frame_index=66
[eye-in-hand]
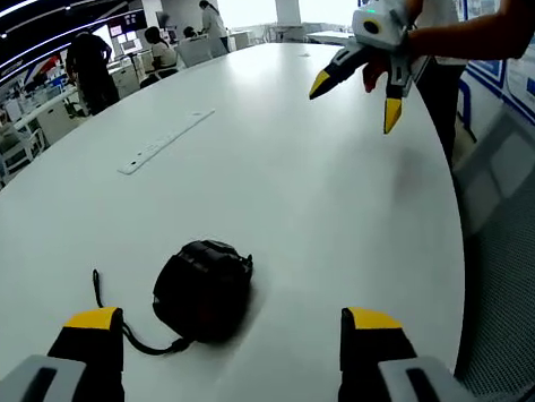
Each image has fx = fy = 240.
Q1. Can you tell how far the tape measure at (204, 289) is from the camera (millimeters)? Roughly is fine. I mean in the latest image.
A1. 157

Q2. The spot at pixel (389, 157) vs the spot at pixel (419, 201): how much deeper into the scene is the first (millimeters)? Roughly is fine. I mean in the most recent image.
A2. 86

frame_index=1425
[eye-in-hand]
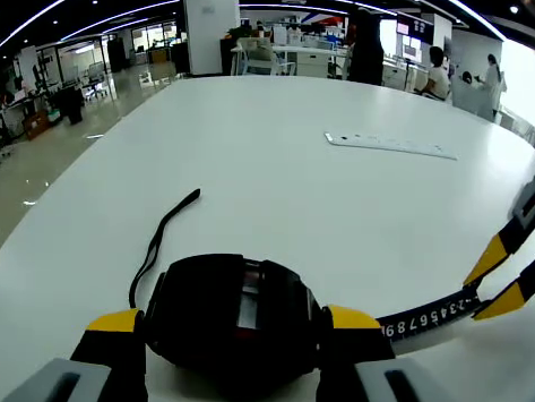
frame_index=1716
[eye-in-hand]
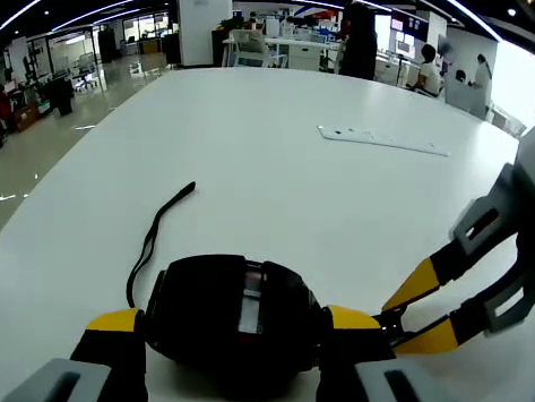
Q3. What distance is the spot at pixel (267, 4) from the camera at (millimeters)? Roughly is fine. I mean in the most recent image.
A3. 4409

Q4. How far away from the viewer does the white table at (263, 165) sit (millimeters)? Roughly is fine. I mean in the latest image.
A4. 294

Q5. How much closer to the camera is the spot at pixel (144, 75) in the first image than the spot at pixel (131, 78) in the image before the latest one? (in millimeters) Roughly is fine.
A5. 919

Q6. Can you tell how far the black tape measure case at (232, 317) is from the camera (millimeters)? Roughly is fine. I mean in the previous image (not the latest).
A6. 74

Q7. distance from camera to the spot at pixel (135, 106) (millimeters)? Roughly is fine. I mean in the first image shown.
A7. 737

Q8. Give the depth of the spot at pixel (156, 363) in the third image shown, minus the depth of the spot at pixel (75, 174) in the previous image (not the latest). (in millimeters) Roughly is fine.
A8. -170

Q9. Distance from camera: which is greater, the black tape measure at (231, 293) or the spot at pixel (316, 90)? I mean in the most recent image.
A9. spot at pixel (316, 90)

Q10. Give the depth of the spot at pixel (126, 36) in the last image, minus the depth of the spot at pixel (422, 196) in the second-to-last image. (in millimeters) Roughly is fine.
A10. 3712

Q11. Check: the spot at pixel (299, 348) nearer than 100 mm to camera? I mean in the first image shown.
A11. nope

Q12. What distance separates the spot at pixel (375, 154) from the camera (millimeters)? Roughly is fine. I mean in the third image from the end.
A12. 405

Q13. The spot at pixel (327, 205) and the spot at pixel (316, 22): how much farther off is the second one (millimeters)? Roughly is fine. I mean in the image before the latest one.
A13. 4311

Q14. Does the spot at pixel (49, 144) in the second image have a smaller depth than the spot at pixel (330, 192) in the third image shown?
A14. nope

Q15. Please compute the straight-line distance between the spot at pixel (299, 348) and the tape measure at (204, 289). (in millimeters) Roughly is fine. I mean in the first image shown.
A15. 110

